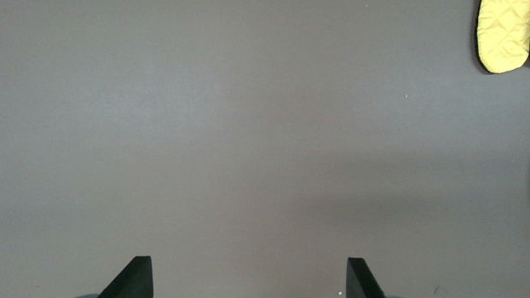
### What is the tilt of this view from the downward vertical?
3 degrees

